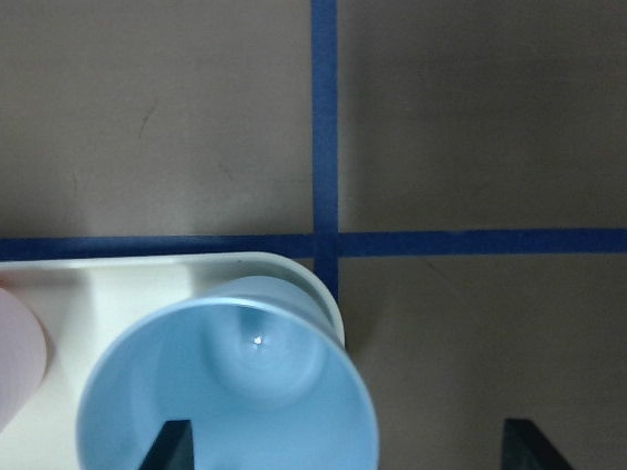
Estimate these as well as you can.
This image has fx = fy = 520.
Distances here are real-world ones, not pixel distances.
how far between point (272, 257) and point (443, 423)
About 0.101 m
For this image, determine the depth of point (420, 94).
About 0.200 m
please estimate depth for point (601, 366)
About 0.213 m
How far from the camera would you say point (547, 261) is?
About 0.208 m
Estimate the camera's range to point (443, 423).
About 0.217 m
